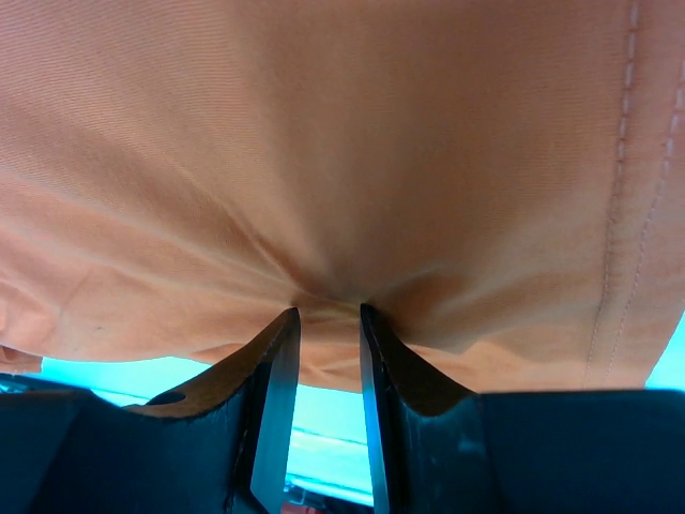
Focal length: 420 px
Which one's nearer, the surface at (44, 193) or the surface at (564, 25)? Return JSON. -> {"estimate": "surface at (564, 25)"}
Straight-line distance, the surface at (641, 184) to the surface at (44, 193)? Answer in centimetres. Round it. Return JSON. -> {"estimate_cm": 15}
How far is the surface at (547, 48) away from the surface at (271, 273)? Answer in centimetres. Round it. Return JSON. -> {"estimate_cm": 10}
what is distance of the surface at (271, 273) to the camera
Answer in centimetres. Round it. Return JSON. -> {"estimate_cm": 13}
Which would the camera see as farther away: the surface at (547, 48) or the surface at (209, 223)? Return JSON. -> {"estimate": "surface at (209, 223)"}
